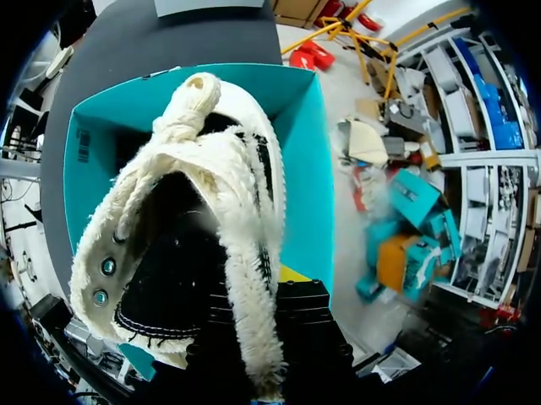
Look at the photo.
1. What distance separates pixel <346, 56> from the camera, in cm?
117.3
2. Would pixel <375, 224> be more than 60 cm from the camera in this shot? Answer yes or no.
Yes
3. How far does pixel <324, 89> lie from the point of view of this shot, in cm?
113.4
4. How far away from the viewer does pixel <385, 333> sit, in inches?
59.3
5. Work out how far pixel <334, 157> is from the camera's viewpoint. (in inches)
45.7
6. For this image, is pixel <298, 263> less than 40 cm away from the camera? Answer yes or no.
Yes
